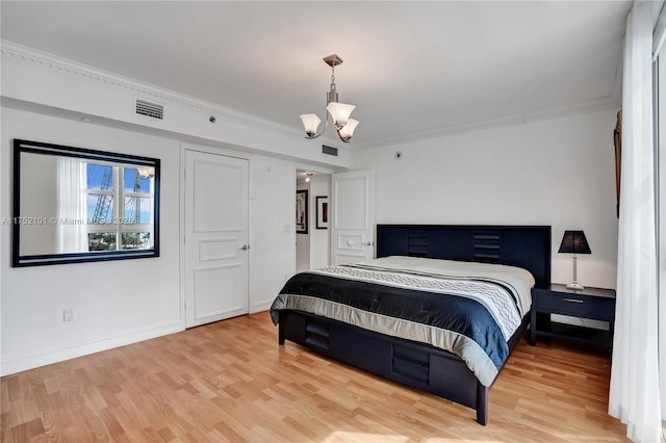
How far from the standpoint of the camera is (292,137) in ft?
14.9

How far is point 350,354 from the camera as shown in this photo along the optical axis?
2.71m

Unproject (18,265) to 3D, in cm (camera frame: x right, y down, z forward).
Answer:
(-255, 36, 265)

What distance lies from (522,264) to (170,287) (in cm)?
401

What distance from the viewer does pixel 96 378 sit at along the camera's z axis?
2576 mm

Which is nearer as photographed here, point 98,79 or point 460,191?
point 98,79

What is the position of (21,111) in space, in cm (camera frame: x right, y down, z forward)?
(-255, -90, 269)

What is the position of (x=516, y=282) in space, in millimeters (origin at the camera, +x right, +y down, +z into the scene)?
(1674, 555, 2986)

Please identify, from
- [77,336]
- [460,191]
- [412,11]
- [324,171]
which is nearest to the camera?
[412,11]

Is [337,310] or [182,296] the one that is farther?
[182,296]

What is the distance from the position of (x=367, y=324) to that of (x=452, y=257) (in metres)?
2.23

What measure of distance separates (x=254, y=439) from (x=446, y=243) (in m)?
3.31

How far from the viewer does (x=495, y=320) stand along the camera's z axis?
221cm

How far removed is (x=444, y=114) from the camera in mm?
3910

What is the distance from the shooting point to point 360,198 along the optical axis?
17.4ft

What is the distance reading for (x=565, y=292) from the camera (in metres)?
3.12

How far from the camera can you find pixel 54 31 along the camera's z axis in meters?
2.23

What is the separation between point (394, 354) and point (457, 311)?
603mm

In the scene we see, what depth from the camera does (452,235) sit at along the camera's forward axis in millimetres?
4316

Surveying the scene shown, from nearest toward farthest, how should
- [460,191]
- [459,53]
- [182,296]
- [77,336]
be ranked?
[459,53], [77,336], [182,296], [460,191]

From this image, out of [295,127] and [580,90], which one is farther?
[295,127]

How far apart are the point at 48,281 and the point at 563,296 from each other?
15.3ft

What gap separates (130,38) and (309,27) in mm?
1283
